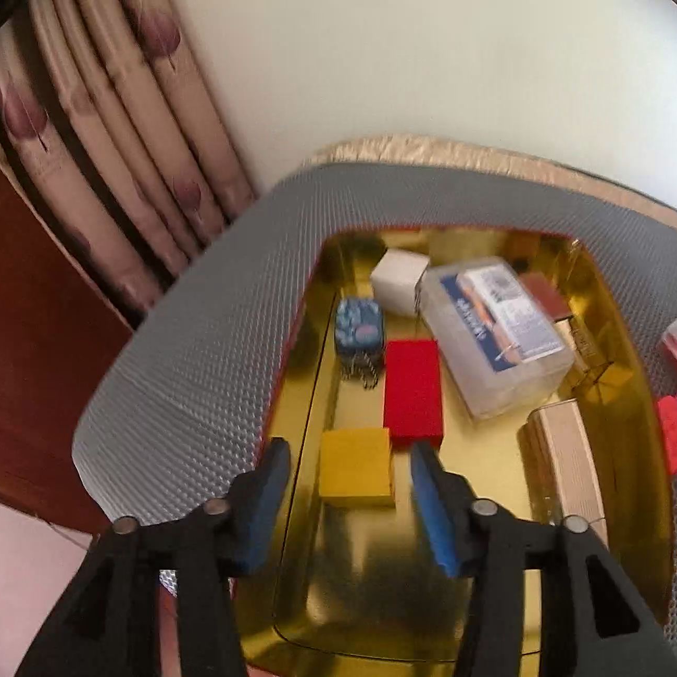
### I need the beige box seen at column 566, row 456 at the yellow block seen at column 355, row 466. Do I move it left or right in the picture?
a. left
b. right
a

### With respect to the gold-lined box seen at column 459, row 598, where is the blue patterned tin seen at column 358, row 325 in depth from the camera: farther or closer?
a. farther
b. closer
a

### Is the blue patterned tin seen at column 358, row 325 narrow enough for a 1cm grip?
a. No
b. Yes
a

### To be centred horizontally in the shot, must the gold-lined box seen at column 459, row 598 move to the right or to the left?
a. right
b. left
b

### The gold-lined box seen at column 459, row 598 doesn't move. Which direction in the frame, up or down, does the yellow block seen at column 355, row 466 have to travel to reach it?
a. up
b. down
b

